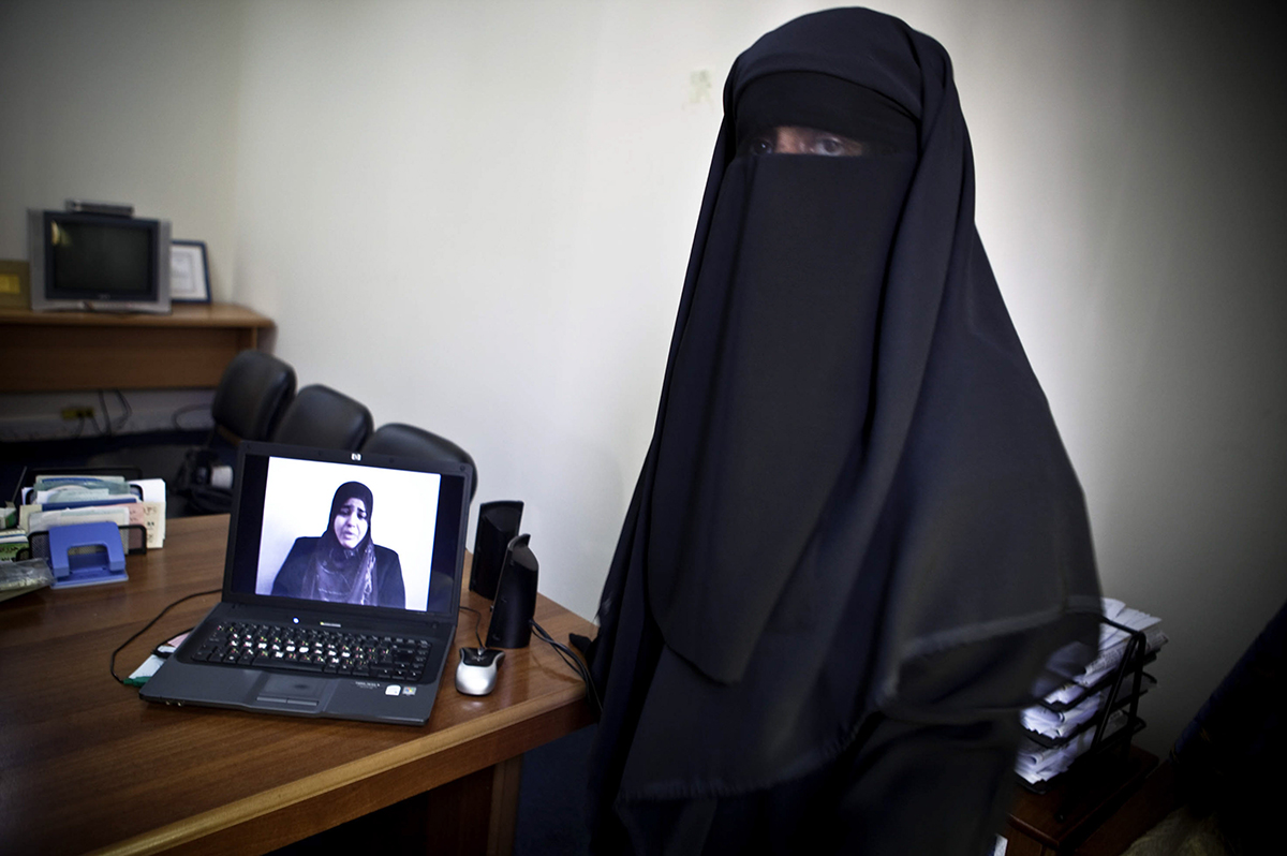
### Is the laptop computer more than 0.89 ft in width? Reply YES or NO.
YES

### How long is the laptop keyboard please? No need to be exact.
around 1 ft

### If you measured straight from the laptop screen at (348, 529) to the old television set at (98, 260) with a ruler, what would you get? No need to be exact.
around 10 ft

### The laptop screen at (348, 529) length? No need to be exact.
around 1 ft

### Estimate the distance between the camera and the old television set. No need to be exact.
around 12 ft

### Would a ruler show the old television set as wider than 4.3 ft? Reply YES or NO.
NO

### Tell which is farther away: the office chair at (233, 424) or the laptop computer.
the office chair

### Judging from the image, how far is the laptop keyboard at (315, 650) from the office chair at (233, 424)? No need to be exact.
around 6 ft

